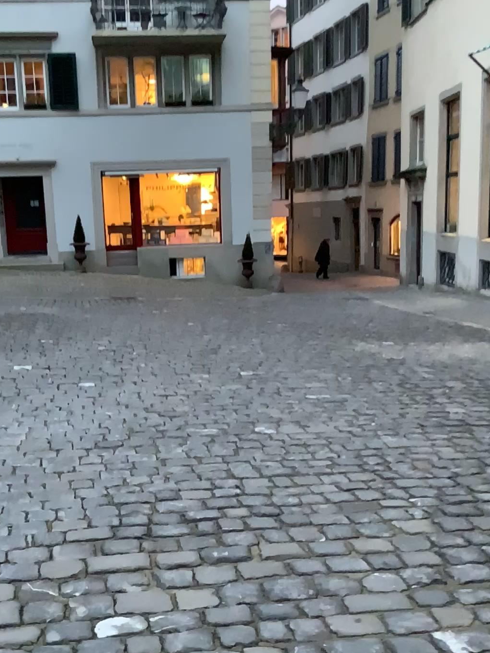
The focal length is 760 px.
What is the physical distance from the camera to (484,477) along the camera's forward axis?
375 centimetres

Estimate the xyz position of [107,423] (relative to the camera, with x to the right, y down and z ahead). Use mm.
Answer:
(-829, 588, 4534)

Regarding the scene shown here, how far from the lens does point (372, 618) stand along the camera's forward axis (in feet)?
7.93

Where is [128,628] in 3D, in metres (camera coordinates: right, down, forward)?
(-0.36, 0.93, 2.31)

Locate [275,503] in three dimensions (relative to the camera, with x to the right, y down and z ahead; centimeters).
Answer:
(14, 79, 339)

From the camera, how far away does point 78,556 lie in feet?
9.17

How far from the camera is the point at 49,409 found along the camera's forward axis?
483cm

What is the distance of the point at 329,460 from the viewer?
4005 mm

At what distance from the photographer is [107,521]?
10.3 ft

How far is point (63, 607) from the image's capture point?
2.43 m

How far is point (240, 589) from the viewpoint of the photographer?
2.58 metres

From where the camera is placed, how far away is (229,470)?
379 centimetres
